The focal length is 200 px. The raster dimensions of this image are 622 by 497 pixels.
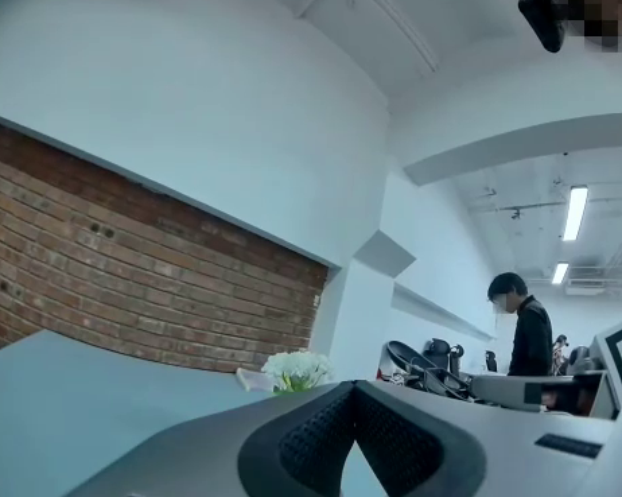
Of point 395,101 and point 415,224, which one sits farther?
point 395,101

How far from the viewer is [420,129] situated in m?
1.20

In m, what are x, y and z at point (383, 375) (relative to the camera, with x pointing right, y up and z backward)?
(0.525, -0.963, -1.288)

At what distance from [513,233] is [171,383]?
14.809 feet

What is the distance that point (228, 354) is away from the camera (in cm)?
85.7

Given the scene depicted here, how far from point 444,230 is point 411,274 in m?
0.90

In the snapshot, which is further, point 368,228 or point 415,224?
point 415,224

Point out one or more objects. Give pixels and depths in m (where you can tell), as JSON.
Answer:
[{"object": "white flowers", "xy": [299, 369], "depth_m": 0.402}, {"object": "person", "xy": [528, 338]}, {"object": "brick wall", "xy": [117, 275]}]

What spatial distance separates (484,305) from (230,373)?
12.478 feet

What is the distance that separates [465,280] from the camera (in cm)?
212.9

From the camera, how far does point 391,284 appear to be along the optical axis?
123.0 cm

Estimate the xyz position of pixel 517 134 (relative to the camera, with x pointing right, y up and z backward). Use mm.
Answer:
(966, 630, -644)

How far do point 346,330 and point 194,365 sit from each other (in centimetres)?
75.4

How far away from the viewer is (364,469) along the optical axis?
0.33m

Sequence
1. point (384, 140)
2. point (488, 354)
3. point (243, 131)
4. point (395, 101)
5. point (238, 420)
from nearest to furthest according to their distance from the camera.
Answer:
point (238, 420), point (243, 131), point (384, 140), point (395, 101), point (488, 354)

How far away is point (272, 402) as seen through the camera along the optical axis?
7.8 cm

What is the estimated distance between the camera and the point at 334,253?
1.10 metres

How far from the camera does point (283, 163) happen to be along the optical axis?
99.2 centimetres
